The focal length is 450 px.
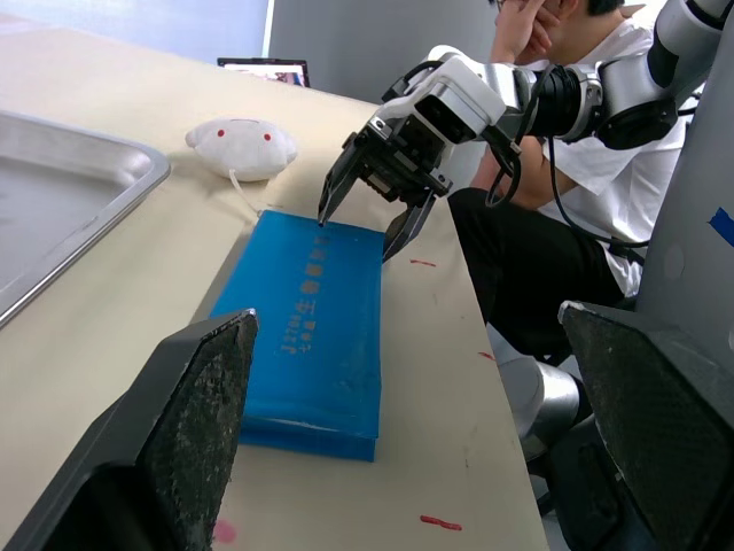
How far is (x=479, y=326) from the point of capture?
0.287 metres

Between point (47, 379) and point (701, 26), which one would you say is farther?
point (701, 26)

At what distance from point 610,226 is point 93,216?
934 mm

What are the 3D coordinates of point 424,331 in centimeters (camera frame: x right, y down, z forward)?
(3.4, 3.4, 27.0)

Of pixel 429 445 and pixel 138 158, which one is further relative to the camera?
pixel 138 158

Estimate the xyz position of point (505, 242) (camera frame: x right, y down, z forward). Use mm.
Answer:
(259, -61, 850)

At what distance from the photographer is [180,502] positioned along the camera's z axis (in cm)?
6.3

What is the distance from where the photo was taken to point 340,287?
25.8 cm

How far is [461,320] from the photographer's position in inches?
11.31

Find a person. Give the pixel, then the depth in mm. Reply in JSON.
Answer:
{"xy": [551, 47], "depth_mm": 846}

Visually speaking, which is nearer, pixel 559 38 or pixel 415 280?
pixel 415 280

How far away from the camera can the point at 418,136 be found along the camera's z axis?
302 mm

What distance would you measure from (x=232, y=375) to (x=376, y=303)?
6.66 inches

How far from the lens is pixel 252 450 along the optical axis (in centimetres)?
18.1

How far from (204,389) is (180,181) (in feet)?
1.051

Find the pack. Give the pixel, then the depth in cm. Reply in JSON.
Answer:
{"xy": [311, 333], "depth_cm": 22.3}

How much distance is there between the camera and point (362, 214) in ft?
1.262

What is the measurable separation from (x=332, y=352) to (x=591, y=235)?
86.1 cm

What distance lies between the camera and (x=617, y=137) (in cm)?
38.0
